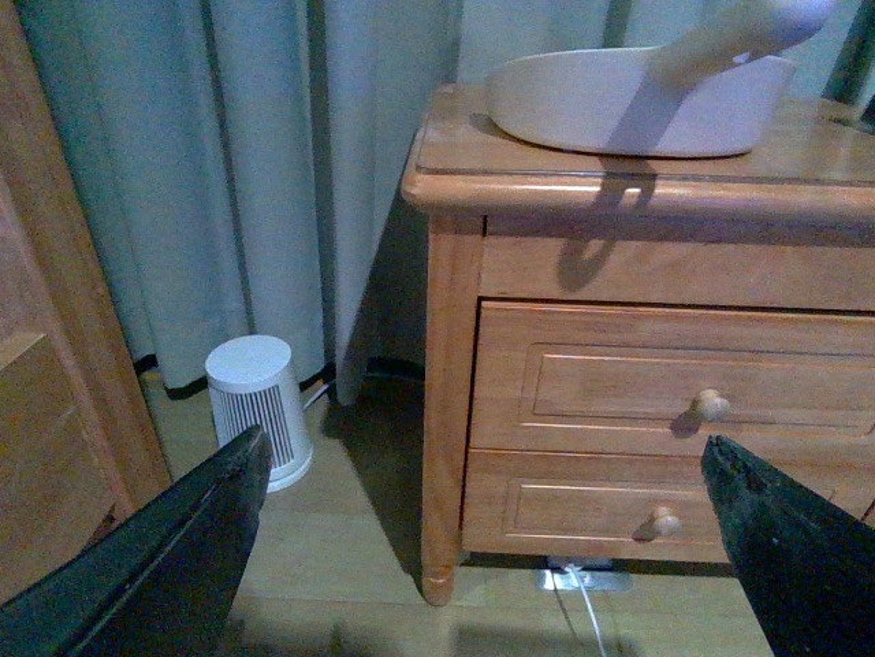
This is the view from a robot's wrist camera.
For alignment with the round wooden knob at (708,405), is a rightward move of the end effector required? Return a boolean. True
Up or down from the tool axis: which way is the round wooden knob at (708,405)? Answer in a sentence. It's down.
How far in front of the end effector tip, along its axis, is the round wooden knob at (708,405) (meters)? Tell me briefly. 0.27 m.
